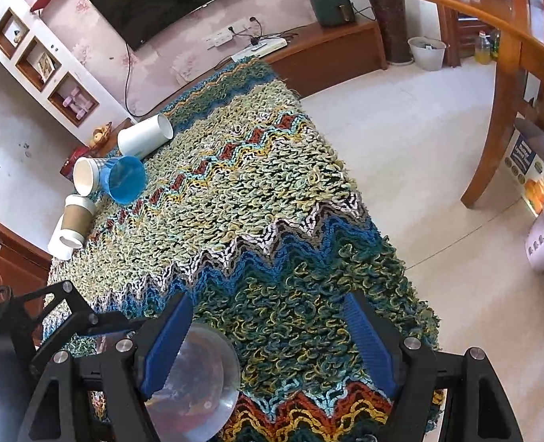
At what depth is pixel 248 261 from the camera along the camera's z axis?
200 mm

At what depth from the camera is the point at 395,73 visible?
3.987ft

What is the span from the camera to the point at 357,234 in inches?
6.77

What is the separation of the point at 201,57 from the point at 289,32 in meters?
0.608

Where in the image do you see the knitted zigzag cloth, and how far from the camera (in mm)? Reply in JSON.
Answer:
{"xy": [250, 203], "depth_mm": 229}

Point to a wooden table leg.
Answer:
(500, 115)

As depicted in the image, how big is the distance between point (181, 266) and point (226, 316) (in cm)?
7.7

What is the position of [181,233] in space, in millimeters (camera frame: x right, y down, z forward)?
(-97, 13, 251)

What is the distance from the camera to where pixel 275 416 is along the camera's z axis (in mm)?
129

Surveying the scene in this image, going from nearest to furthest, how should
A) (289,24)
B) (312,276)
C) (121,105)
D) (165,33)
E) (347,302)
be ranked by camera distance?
(347,302), (312,276), (165,33), (289,24), (121,105)

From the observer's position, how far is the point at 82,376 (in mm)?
51

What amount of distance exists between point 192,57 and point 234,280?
1685 millimetres

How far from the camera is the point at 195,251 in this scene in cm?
22.8

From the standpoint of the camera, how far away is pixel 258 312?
0.565 feet

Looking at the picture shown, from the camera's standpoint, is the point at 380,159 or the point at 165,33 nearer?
the point at 380,159

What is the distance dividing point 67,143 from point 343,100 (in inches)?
122.86

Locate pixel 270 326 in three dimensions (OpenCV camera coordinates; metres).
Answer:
(-0.001, 0.074, 0.162)

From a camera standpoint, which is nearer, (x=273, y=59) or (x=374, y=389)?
(x=374, y=389)

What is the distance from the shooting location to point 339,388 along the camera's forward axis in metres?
0.125
